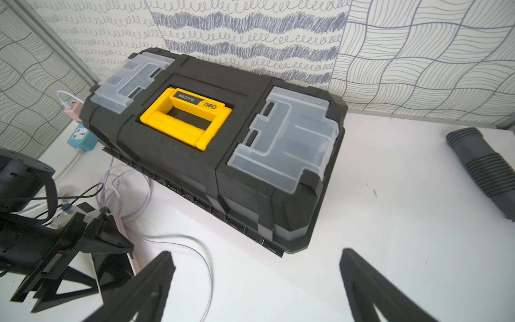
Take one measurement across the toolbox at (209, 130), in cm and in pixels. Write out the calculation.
True span ≈ 20.5 cm
Edges: (188, 199), (230, 67)
Span in pixels = √((230 − 188)² + (199 − 67)²) = 139 px
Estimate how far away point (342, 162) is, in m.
0.396
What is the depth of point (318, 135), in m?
0.209
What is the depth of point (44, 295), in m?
0.247
